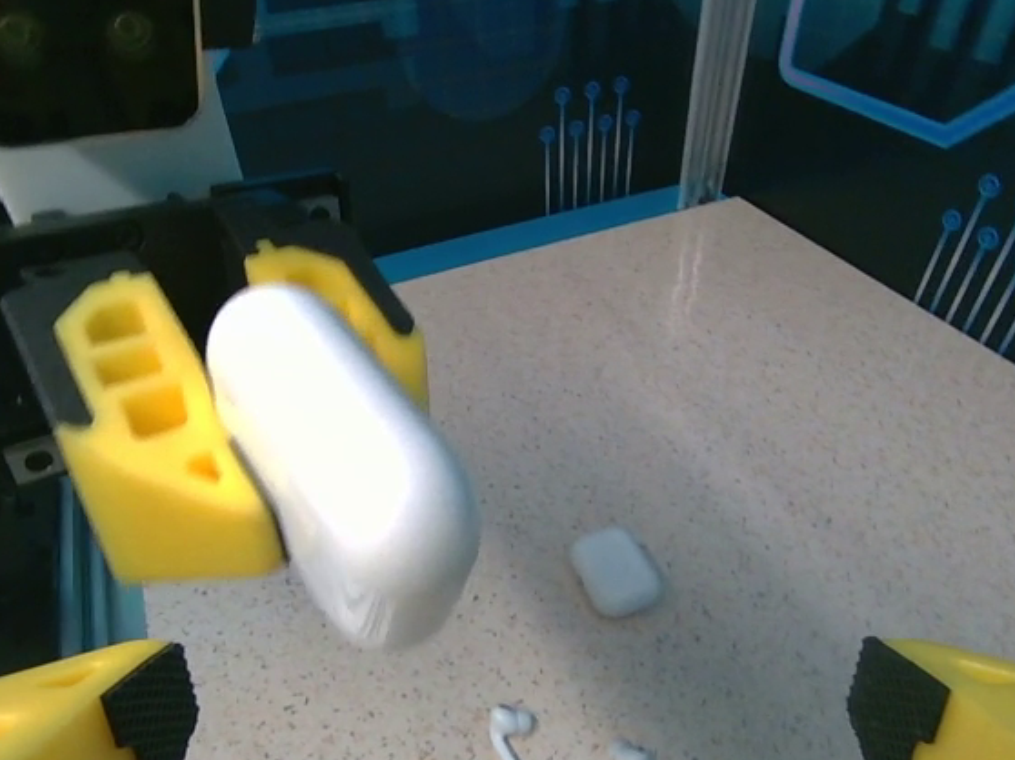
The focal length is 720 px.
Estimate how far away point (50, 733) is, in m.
0.067
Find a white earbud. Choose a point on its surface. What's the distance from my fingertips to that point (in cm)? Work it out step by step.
Where the fingertips would meet: at (520, 677), depth ~ 9.3 cm
White earbud: at (510, 722), depth ~ 37.6 cm
Ahead = object depth - fingertip depth = 37.6 - 9.3 = 28.3 cm
Right of the fingertips ~ -0.1 cm
Down from the fingertips ~ 13.0 cm
Total distance = sqrt(ahead**2 + right**2 + down**2) = sqrt(28.3**2 + (-0.1)**2 + 13.0**2) = 31.1 cm
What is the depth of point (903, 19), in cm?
61.9
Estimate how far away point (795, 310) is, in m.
0.678
